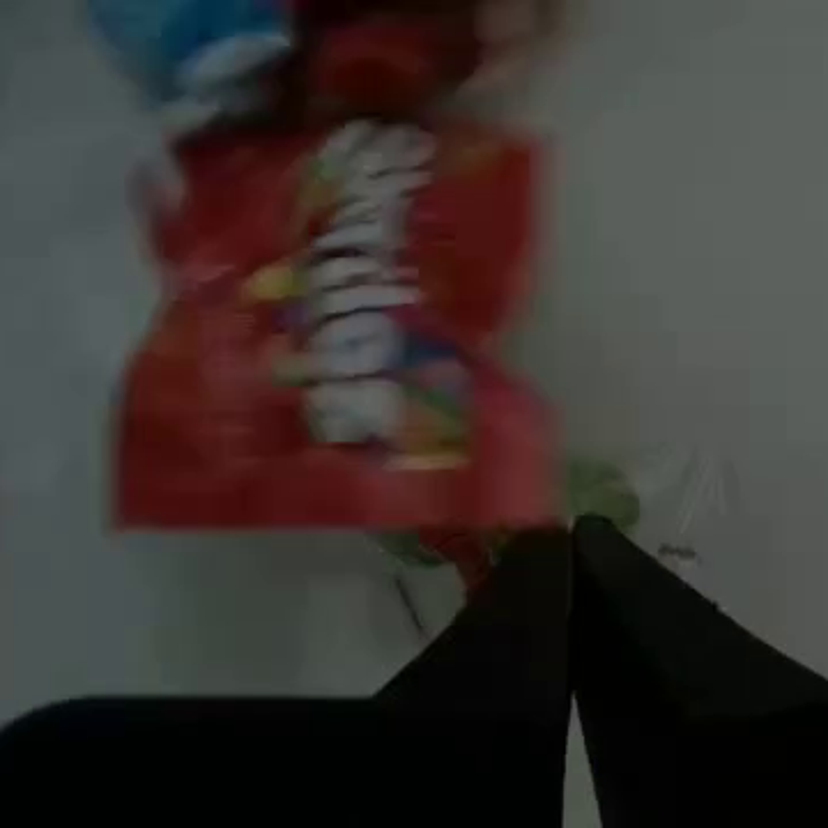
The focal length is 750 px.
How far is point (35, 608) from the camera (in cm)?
13.0
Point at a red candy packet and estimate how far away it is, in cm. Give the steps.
Pixel: (325, 412)
Edge pixels: (334, 129), (334, 525)
Size in the image = 525 − 129 = 396 px
Physical size ≈ 5.8 cm
Distance from the camera = focal length × physical size ÷ size in the image = 750 × 5.8 ÷ 396 = 11.0 cm
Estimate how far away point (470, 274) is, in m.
0.110
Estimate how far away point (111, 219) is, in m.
0.131
